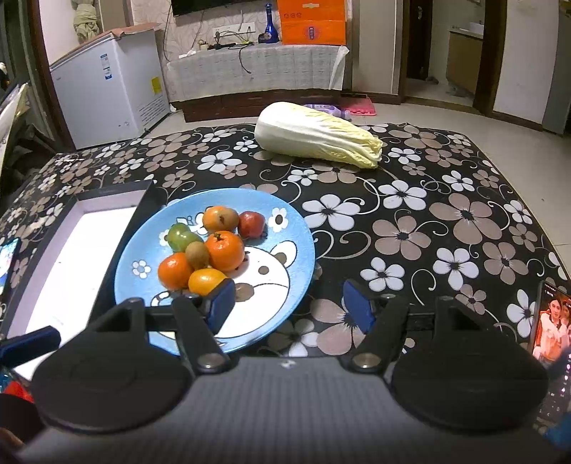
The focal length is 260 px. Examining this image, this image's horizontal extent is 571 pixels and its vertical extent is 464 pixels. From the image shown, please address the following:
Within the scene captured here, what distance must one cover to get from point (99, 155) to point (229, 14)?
1772 millimetres

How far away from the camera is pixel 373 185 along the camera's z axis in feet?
1.204

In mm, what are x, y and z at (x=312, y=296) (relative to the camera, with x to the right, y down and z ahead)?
(22, 73, 245)

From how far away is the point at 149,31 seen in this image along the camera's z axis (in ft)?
4.870

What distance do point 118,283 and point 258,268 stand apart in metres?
0.149

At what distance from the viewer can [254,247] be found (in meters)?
0.285

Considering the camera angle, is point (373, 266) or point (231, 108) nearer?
point (373, 266)

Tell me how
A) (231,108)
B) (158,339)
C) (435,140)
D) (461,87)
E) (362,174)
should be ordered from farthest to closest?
(461,87) > (231,108) > (435,140) > (362,174) > (158,339)

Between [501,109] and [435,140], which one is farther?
[501,109]

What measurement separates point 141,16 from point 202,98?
1.110 meters

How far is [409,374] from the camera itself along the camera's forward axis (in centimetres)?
4.8

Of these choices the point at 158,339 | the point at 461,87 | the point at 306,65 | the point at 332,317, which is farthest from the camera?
the point at 461,87

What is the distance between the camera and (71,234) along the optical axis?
0.325 metres

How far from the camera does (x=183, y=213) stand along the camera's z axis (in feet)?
1.018

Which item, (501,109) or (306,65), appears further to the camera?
(501,109)

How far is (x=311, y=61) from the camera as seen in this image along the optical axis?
1.468 meters

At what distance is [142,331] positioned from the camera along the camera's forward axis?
0.064 meters

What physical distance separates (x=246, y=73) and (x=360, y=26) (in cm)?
95.5

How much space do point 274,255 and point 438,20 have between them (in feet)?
11.679

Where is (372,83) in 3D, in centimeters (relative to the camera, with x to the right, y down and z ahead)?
(67.2, -110.1, 187.5)

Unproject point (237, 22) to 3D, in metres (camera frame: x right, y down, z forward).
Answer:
(-0.405, -1.544, 1.625)

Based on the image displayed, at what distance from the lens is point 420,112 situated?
6.125 feet

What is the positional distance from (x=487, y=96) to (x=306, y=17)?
1860mm
